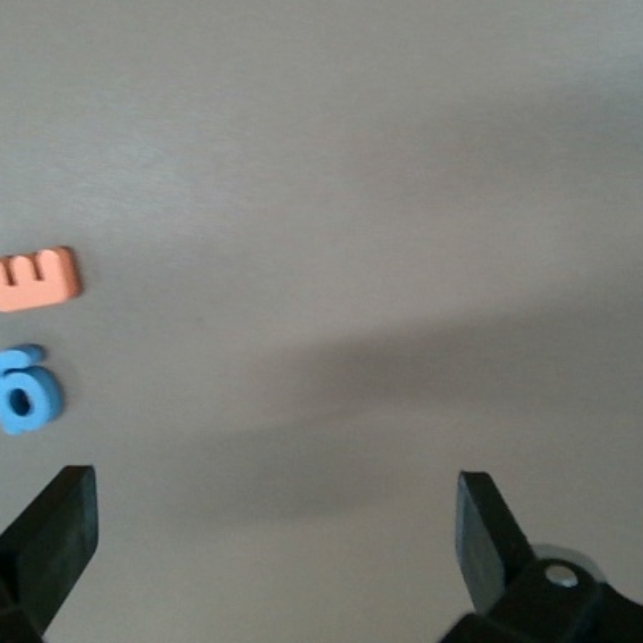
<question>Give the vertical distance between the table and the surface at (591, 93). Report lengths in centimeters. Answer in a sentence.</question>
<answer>Its height is 0.0 centimetres.</answer>
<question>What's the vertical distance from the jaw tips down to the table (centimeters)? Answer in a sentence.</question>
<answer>The tips are 6.4 centimetres up.</answer>
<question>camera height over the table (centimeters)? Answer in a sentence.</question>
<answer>The camera is at 21.2 centimetres.</answer>
